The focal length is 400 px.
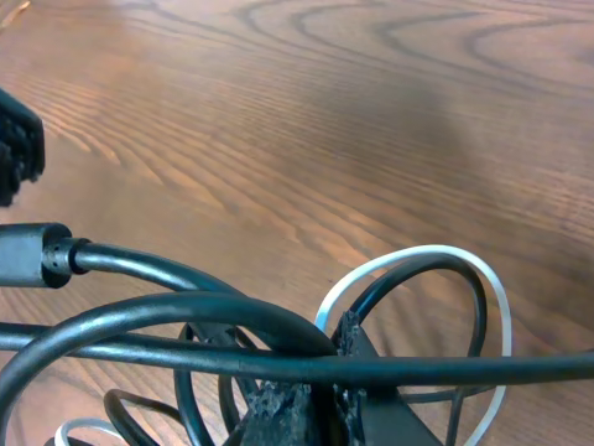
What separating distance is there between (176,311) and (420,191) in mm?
276

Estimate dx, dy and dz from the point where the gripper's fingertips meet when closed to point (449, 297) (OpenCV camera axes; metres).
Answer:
(0.101, 0.017, 0.176)

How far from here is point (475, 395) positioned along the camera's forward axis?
0.240 meters

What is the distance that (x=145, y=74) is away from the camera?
524 millimetres

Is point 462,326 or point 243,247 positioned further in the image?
point 243,247

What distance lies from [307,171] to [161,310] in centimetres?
30.1

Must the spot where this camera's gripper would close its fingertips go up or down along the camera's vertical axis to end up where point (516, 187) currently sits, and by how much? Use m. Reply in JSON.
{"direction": "up", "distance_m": 0.061}

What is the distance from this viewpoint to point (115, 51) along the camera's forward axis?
0.578 metres

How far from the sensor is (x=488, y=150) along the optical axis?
0.311m

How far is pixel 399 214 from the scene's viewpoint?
0.312 meters

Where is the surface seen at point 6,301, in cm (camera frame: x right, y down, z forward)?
(-29.2, 7.9, 41.5)

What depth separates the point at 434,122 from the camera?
0.340m

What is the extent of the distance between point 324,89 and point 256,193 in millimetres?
130

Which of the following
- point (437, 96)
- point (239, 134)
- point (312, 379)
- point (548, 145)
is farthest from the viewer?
point (239, 134)

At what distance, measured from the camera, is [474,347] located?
0.775 feet

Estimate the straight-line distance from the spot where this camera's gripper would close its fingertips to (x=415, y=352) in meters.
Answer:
0.191

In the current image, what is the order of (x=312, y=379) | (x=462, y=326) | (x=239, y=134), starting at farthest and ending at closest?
(x=239, y=134) > (x=462, y=326) > (x=312, y=379)

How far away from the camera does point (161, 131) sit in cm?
45.8

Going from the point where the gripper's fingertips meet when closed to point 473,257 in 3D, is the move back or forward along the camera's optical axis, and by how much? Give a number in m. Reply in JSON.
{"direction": "forward", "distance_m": 0.180}

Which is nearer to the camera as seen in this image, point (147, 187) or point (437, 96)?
point (437, 96)

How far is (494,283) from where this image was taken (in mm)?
258

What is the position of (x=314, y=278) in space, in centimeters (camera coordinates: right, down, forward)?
(1.4, 4.3, 31.2)

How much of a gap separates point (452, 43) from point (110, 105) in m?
0.410

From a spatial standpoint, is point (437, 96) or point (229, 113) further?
point (229, 113)

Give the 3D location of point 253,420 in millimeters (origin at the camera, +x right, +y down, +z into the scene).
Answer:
(-7, 30, 62)

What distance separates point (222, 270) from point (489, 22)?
1.113 feet

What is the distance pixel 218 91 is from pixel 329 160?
18.0cm
